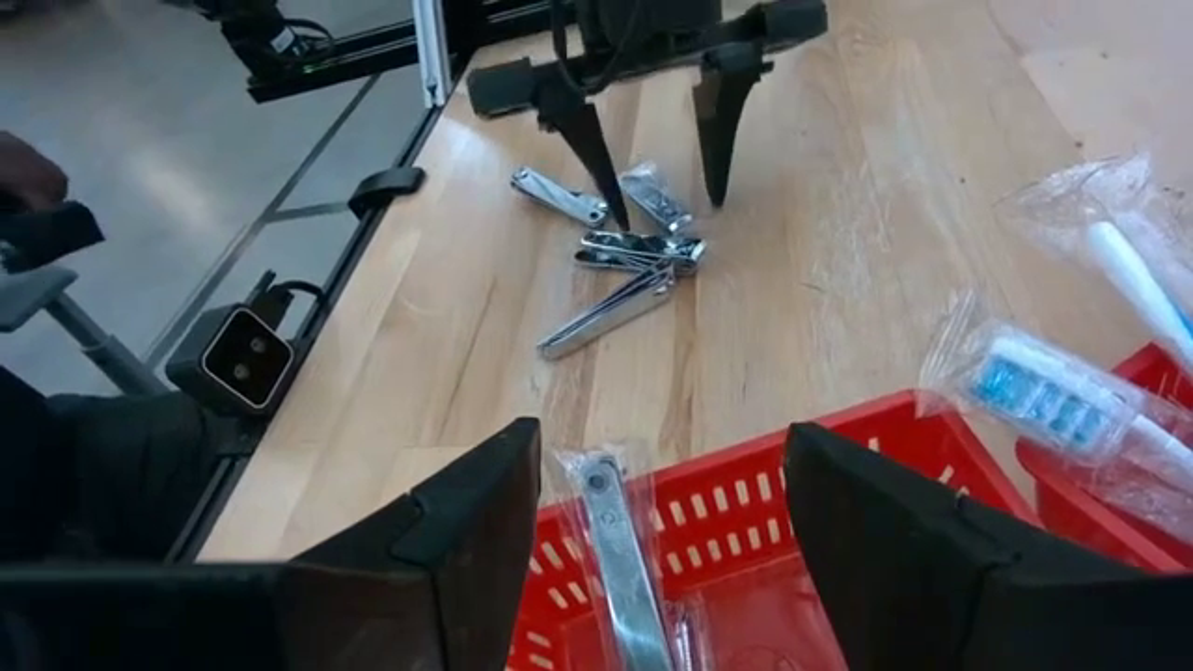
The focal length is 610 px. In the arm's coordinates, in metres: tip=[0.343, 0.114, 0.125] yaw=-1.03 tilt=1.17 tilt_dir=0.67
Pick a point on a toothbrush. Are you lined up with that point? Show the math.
Toothbrush: pixel (1111, 250)
Going straight down, the gripper lands at: (751, 659)
Error right in the picture ≈ 0.120 m
Error up in the picture ≈ 0.069 m
Picture right, in the arm's axes = (cos(yaw), sin(yaw)) = (cos(-1.03), sin(-1.03)) = (0.515, -0.857)
Picture up, in the arm's axes = (-sin(yaw), cos(yaw)) = (0.857, 0.515)
Move = error right · picture right + error up · picture up = 0.120 · (0.515, -0.857) + 0.069 · (0.857, 0.515) = (0.121, -0.067) m
Target = tip + move = (0.343, 0.114) + (0.121, -0.067) = (0.464, 0.047) m
Distance to move = √(0.121² + (-0.067)²) = 0.138 m
Lined up (within 0.02 m)? 0.138 ≥ 0.02, so no
